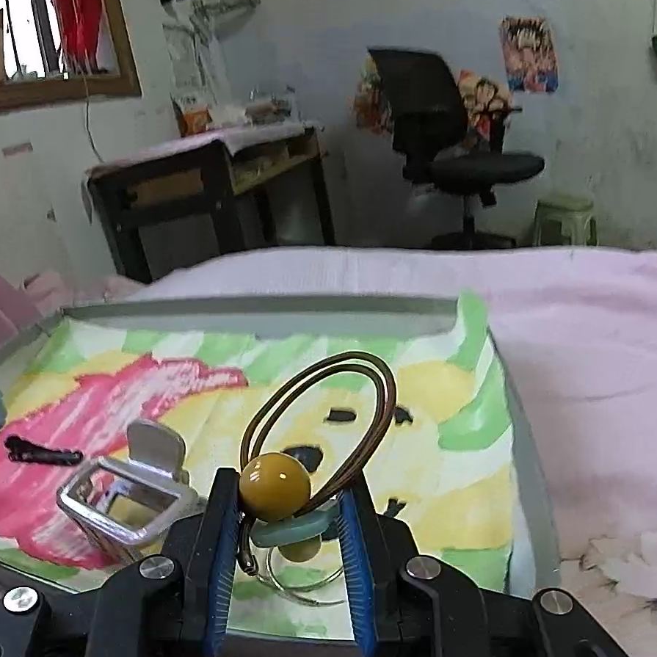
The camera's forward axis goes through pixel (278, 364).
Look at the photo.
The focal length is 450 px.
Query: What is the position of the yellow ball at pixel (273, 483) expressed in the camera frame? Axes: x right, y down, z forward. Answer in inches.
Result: (-0.1, 1.1, 4.2)
